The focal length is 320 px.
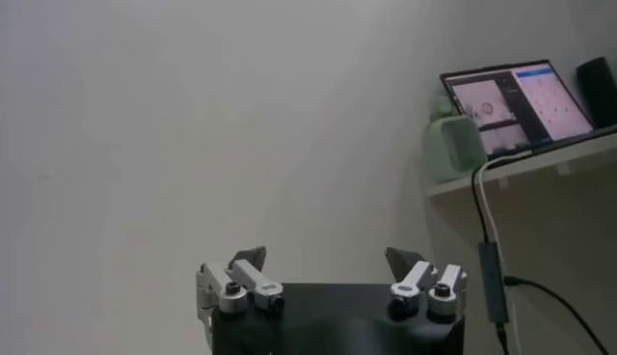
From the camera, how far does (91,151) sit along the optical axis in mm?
565

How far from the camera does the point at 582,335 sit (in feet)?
2.32

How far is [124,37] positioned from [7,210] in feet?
1.23

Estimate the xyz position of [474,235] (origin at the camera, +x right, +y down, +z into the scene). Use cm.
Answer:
(36.6, 12.8, 70.7)

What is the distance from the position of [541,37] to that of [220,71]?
0.91 meters

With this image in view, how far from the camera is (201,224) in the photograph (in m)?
0.58

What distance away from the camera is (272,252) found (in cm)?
60.0

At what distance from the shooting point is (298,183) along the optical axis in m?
0.64

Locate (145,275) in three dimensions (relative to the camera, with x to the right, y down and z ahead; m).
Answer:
(-0.290, 0.167, 0.544)

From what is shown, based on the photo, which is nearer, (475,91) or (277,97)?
(277,97)

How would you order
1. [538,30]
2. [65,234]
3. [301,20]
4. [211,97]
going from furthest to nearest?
[538,30]
[301,20]
[211,97]
[65,234]

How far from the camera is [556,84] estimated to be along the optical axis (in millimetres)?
863

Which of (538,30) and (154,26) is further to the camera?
(538,30)

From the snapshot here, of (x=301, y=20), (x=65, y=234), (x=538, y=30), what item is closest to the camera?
(x=65, y=234)

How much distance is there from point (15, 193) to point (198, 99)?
0.34 metres

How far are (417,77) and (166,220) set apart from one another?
0.65 metres

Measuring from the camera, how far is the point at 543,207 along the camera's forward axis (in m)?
0.76

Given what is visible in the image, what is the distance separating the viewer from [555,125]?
789 millimetres

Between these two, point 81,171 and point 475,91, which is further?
point 475,91

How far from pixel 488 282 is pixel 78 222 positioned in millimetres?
684

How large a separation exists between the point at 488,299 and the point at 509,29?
2.536 ft

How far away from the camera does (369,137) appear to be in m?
0.70

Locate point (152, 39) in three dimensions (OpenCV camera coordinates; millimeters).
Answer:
(-324, -284, 637)
